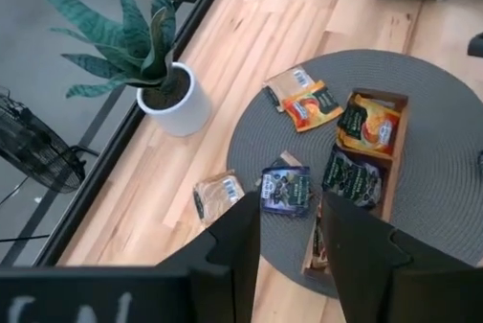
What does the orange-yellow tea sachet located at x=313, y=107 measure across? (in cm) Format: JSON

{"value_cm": 7.2}

